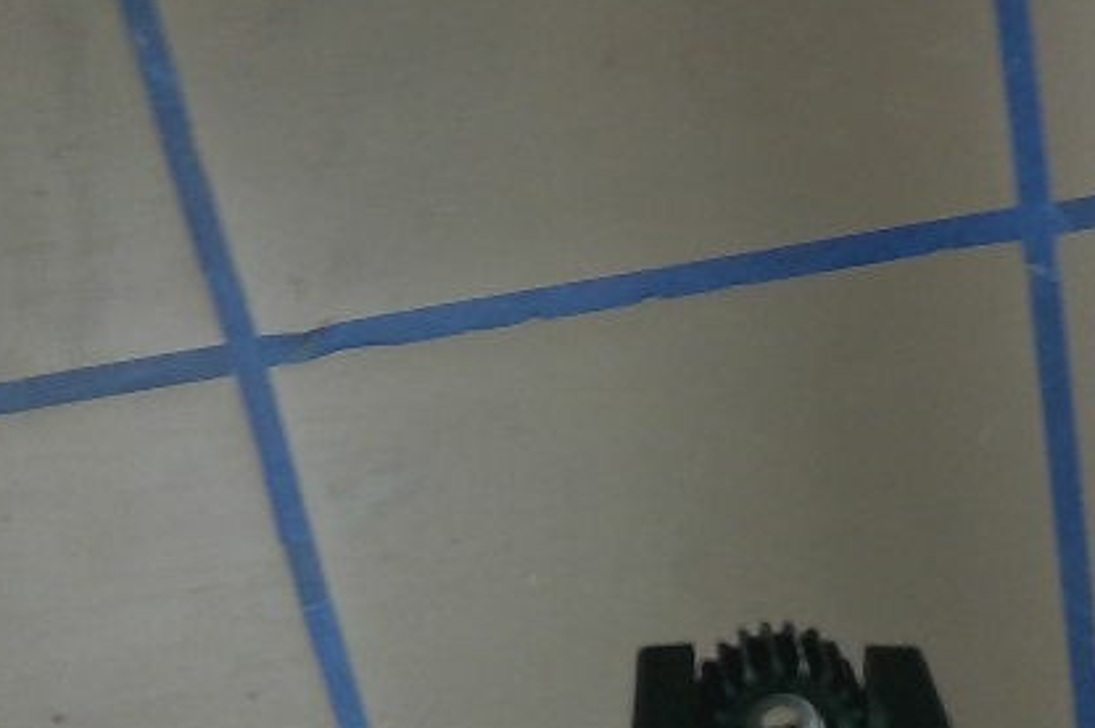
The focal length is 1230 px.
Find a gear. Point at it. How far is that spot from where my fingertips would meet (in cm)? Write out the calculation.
Where the fingertips would meet: at (779, 724), depth ≈ 16.0 cm
Gear: at (779, 692), depth ≈ 14.3 cm
Ahead = object depth - fingertip depth = 14.3 - 16.0 = -1.7 cm
Right of the fingertips ≈ -0.1 cm
Down from the fingertips ≈ -1.0 cm
Distance = √(ahead² + right² + down²) = √((-1.7)² + (-0.1)² + (-1.0)²) = 2.0 cm
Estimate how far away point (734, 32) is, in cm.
34.6
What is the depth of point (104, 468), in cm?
37.6
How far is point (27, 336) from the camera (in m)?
0.365
